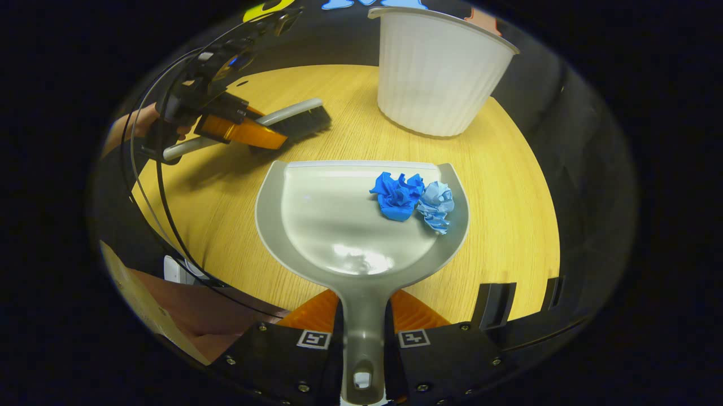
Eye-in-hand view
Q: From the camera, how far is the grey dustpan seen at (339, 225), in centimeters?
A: 17.3
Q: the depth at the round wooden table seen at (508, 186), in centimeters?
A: 22.3
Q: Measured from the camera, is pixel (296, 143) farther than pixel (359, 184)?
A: yes
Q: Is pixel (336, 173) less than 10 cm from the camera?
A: no
